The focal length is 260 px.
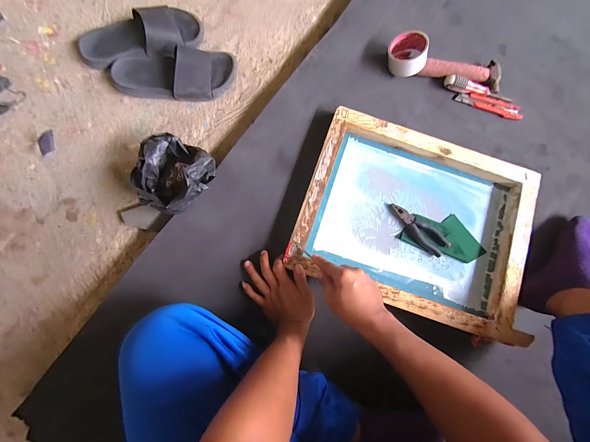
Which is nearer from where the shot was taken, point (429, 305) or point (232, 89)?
point (429, 305)

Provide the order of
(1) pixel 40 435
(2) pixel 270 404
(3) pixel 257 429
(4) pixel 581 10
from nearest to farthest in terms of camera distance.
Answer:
1. (3) pixel 257 429
2. (2) pixel 270 404
3. (1) pixel 40 435
4. (4) pixel 581 10

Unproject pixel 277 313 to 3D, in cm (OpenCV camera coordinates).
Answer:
(-3.4, 18.0, 51.3)

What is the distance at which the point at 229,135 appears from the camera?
0.63 metres

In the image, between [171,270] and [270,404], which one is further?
[171,270]

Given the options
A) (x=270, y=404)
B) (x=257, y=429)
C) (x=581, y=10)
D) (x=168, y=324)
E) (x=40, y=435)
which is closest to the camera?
(x=257, y=429)

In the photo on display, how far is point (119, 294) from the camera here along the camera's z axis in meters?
0.53

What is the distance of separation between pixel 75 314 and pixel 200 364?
0.36 metres

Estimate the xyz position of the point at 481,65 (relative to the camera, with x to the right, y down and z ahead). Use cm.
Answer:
(43.3, -36.2, 61.4)

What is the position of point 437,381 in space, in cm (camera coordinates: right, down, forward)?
(18.0, 20.3, 33.4)

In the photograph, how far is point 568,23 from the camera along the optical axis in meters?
0.64

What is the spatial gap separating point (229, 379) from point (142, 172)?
40.3cm

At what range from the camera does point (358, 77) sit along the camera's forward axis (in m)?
0.62

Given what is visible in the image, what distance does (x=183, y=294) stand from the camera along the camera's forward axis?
0.54m

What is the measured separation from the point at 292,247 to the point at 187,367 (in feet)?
0.87

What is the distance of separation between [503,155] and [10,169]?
3.597 feet

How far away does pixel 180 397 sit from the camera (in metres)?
0.37

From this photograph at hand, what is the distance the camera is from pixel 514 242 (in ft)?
1.77

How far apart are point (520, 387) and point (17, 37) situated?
134.4cm

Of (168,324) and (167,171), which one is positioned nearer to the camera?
(168,324)

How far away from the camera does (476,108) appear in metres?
0.62

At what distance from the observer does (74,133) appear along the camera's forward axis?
59.8cm

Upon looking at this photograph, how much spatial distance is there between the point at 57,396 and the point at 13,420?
82mm
